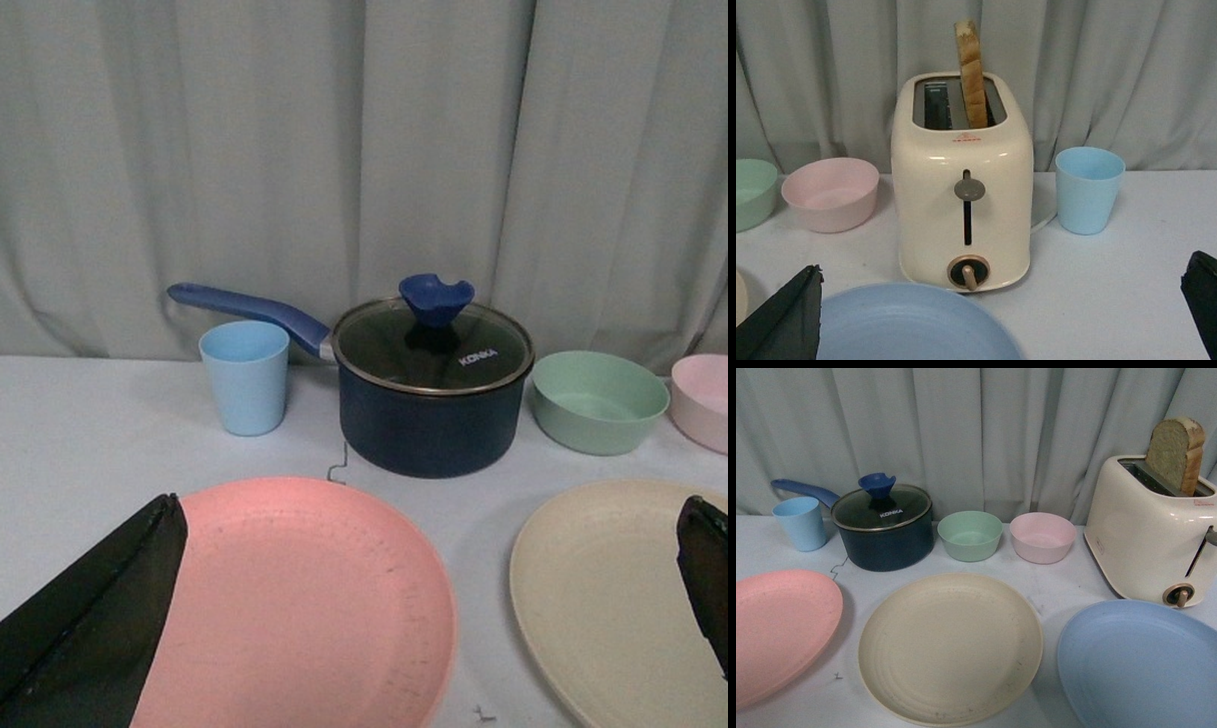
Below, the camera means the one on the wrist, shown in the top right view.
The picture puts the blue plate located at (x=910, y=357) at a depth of 372 millimeters.
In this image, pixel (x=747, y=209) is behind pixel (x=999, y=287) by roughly 76 millimeters.
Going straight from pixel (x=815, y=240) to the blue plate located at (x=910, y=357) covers 204 millimeters.
